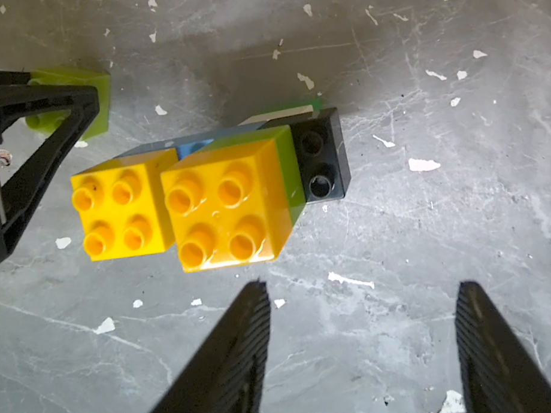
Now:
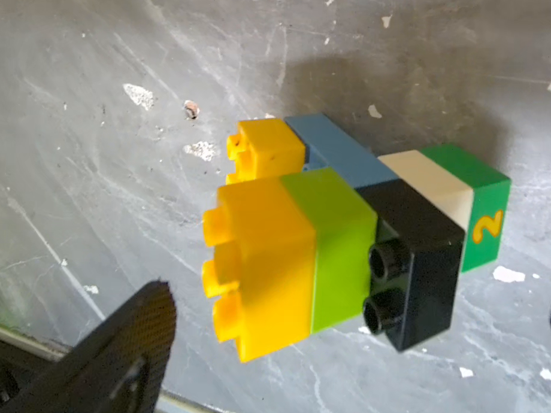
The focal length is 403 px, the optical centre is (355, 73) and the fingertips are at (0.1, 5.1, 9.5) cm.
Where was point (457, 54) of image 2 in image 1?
[208, 49]
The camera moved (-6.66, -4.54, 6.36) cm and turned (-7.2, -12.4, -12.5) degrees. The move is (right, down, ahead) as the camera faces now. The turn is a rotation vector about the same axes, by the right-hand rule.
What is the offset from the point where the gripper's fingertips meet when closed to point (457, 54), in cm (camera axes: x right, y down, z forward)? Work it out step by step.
Same point in image 1: (208, 49)
Lens distortion: small
With the camera's turn undone = (208, 49) rotated by (7.2, 12.4, 12.5) degrees = (312, -21)
Disparity in x = 312 − 457 = -145 px
Pixels from centre = 312 − 355 = -43 px
Depth = (focal length × move right − pixels from centre × move ahead) / disparity = (403 × (-6.66) − (-43) × 6.36) / (-145) = (-2683.98 − (-273.48)) / (-145) = -2410.5 / (-145) = 16.6 cm
Right of the camera = (x − centre x) × depth / focal length = (457 − 355) × 16.6 / 403 = 4.2 cm
Down from the camera = (y − centre y) × depth / focal length = (54 − 73) × 16.6 / 403 = -0.8 cm
From the fingertips = (right, down, depth) − fingertips = (4.2, -0.8, 16.6) − (0.1, 5.1, 9.5) = (4.1, -5.9, 7.1) cm
Between the fingers? no
